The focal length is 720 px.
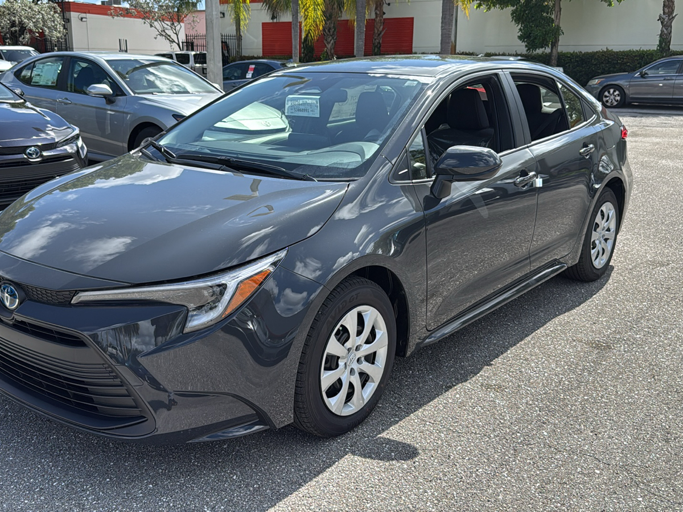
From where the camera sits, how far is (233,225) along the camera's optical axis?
2.78 m

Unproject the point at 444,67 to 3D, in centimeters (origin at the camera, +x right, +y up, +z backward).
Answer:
(56, 103, -394)

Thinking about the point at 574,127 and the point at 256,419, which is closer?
the point at 256,419

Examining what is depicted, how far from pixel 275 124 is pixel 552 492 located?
7.29 feet

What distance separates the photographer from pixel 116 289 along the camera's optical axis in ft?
8.34

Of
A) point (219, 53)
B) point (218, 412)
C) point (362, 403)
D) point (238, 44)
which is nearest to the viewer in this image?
point (218, 412)

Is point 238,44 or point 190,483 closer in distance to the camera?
point 190,483

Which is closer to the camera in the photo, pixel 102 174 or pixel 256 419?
pixel 256 419

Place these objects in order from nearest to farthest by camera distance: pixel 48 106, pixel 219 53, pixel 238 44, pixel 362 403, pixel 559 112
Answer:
1. pixel 362 403
2. pixel 559 112
3. pixel 48 106
4. pixel 219 53
5. pixel 238 44

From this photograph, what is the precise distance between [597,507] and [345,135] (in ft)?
6.45

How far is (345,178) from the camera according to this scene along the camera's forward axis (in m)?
3.20

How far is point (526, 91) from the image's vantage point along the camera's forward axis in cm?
443

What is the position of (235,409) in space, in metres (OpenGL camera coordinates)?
(-0.40, -0.58, -2.69)

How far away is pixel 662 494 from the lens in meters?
2.79

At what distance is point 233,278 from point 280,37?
1363 inches

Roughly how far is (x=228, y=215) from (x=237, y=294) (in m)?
0.42

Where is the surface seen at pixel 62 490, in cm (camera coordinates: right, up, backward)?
(-106, -89, -269)

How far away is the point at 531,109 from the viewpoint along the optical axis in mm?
4432

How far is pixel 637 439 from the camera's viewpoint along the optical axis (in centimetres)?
319

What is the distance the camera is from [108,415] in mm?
2642

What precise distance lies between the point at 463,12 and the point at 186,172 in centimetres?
2934

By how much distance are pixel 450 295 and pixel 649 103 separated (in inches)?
710

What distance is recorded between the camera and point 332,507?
266 centimetres
